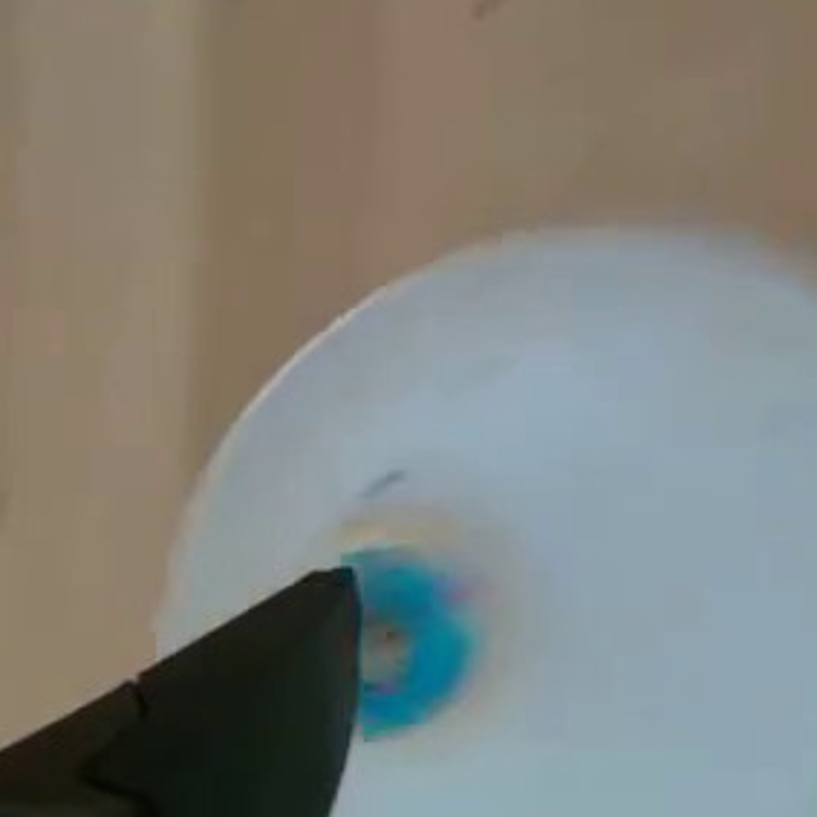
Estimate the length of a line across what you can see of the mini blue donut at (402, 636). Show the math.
Real span ≈ 4.0 cm
Opposite edges: (405, 549), (421, 722)
Apparent span = √((421 - 405)² + (722 - 549)²) = 174 px
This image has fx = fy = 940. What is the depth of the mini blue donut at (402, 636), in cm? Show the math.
Distance from the camera = focal length × real span / apparent span = 940 × 4.0 / 174 = 21.6 cm
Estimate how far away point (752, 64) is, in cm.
21.1
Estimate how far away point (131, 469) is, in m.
0.234
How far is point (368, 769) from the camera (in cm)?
22.0
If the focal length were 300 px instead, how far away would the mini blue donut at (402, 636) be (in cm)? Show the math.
Distance from the camera = focal length × real span / apparent span = 300 × 4.0 / 174 = 6.9 cm
